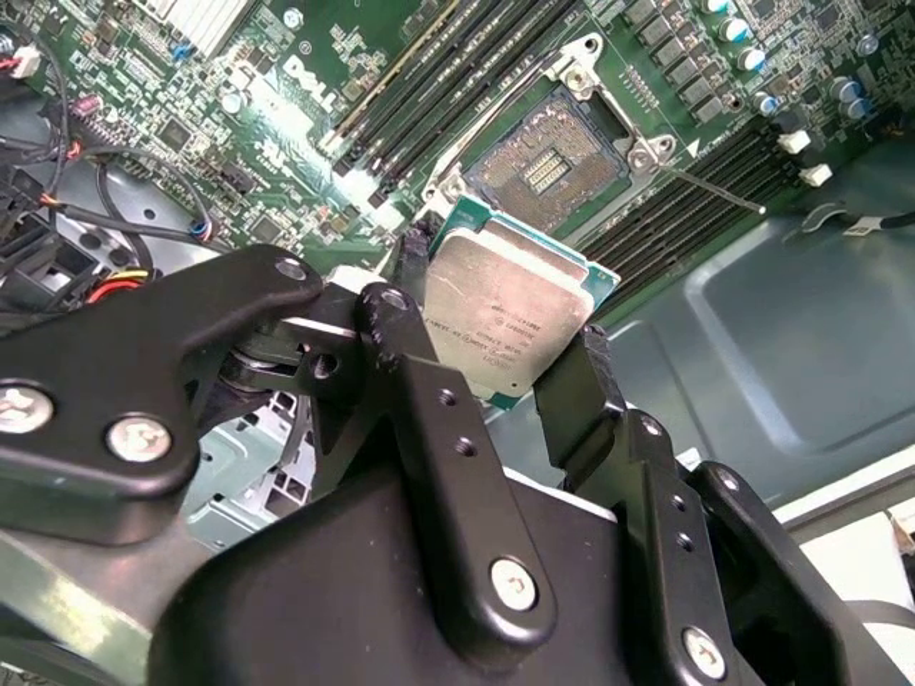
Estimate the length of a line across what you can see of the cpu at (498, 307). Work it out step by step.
Physical size ≈ 4.2 cm
Edge pixels: (428, 269), (565, 345)
Apparent size = √((565 - 428)² + (345 - 269)²) = 157 px
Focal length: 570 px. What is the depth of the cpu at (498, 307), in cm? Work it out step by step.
Distance from the camera = focal length · physical size / apparent size = 570 · 4.2 / 157 = 15.2 cm
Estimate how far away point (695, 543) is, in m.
0.085
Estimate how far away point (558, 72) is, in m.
0.238
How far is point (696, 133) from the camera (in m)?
0.251
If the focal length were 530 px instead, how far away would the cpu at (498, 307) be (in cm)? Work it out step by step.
Distance from the camera = focal length · physical size / apparent size = 530 · 4.2 / 157 = 14.2 cm
